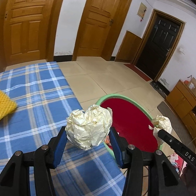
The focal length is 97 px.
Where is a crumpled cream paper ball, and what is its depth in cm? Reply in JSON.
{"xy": [89, 125], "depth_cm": 9.9}
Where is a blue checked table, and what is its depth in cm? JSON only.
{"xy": [35, 97], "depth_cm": 21.2}
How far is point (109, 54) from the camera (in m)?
1.986
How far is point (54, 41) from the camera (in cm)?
117.3
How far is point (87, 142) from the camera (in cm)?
10.2
